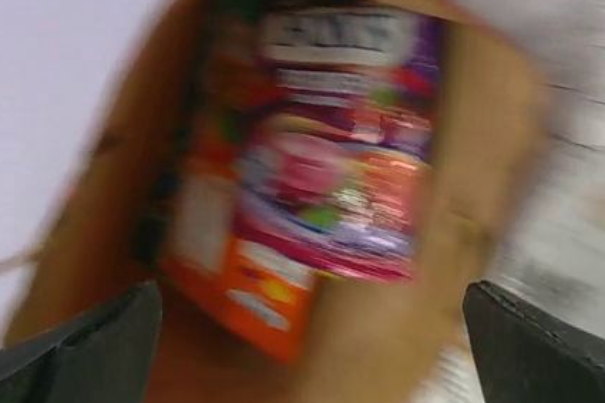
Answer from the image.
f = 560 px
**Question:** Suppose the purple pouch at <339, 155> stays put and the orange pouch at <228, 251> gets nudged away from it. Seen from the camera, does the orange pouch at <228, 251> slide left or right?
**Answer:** left

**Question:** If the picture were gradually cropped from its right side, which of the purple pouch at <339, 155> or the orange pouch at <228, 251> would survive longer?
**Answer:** the orange pouch

